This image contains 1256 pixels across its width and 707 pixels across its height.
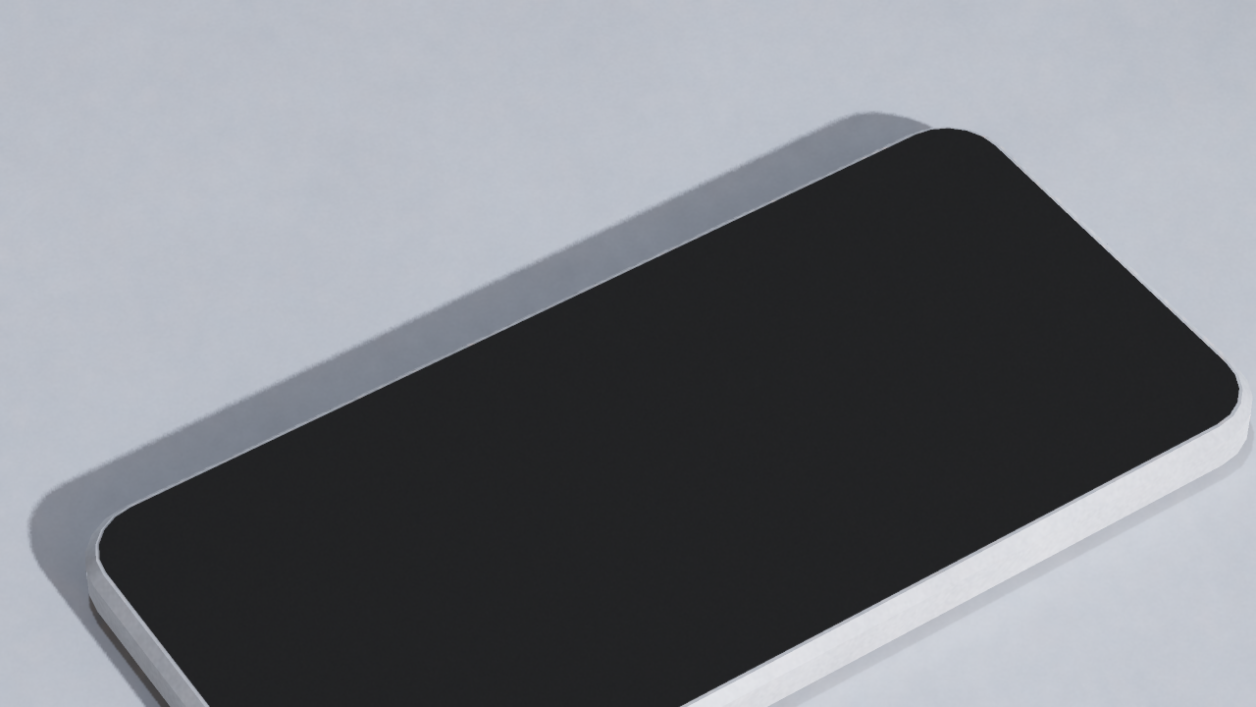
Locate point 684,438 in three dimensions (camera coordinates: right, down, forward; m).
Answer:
(0.008, 0.012, 0.574)

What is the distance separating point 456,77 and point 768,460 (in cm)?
9.7

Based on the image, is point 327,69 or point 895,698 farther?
point 327,69

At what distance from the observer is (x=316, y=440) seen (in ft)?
1.882

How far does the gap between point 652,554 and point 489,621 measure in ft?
0.080

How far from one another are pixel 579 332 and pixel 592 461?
24 mm

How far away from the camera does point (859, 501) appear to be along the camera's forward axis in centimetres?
56.6

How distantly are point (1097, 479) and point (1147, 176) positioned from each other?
6.9cm

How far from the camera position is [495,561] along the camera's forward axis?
559 mm

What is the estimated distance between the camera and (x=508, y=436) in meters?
0.574

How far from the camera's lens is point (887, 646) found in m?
0.559

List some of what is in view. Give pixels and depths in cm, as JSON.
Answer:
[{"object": "phone", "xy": [693, 464], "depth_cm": 57.1}]

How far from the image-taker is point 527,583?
0.556 metres

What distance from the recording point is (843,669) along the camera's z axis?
55.7 cm

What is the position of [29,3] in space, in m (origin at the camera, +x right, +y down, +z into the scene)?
(-0.092, -0.054, 0.648)

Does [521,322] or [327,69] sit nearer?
[521,322]

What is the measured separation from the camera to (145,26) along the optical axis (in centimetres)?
64.4

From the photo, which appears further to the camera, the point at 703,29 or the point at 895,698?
the point at 703,29
